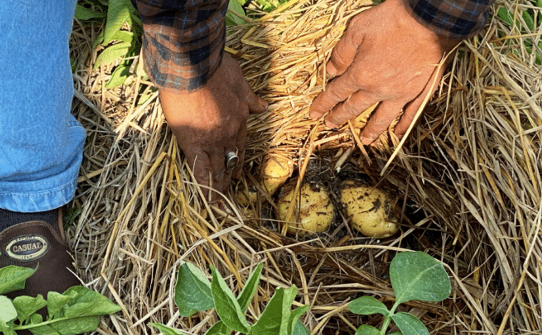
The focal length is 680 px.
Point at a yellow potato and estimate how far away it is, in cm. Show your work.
Location: (369, 210)
Edges: (342, 183), (393, 234)
Size in the image = √((393 - 342)² + (234 - 183)²) = 72 px
Physical size ≈ 8.5 cm
Depth = focal length × physical size / size in the image = 680 × 8.5 / 72 = 80.3 cm
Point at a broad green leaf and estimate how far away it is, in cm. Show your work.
Location: (78, 303)
Edges: (47, 303), (119, 307)
Size in the image = √((119 - 47)² + (307 - 303)²) = 72 px
Physical size ≈ 7.1 cm
Depth = focal length × physical size / size in the image = 680 × 7.1 / 72 = 67.1 cm
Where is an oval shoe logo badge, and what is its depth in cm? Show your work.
Location: (27, 248)
Edges: (5, 250), (48, 245)
Size in the image = √((48 - 5)² + (250 - 245)²) = 43 px
Physical size ≈ 4.6 cm
Depth = focal length × physical size / size in the image = 680 × 4.6 / 43 = 72.7 cm
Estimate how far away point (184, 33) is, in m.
0.692
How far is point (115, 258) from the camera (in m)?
0.713
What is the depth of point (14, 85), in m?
0.676
